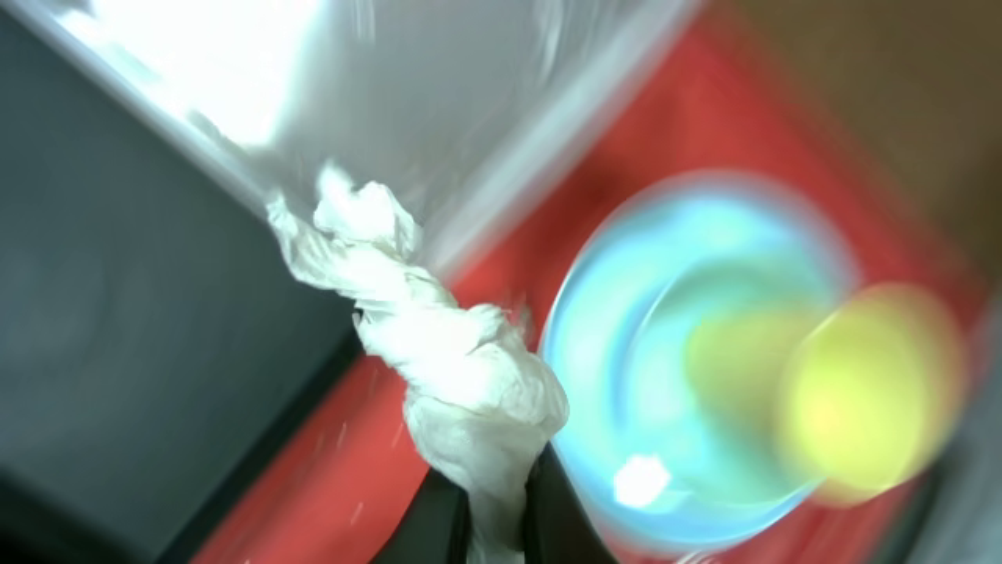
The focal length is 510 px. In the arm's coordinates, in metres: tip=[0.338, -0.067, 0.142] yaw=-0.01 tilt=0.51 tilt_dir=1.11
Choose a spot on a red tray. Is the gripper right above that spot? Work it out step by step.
Red tray: at (708, 119)
Going straight down, the gripper lands at: (497, 463)
Offset right in the image: about 0.149 m
Offset up in the image: about 0.122 m
Image right, in the arm's axes = (cos(yaw), sin(yaw)) = (cos(-0.01), sin(-0.01)) = (1.000, -0.010)
Image up, in the arm's axes = (-sin(yaw), cos(yaw)) = (0.010, 1.000)
Move = offset right * image right + offset up * image up = 0.149 * (1.000, -0.010) + 0.122 * (0.010, 1.000) = (0.150, 0.121) m
Goal = tip + move = (0.338, -0.067) + (0.150, 0.121) = (0.488, 0.054) m
Length of the move = sqrt(0.150^2 + 0.121^2) = 0.193 m
Lined up (within 0.02 m)? 0.193 >= 0.02, so no
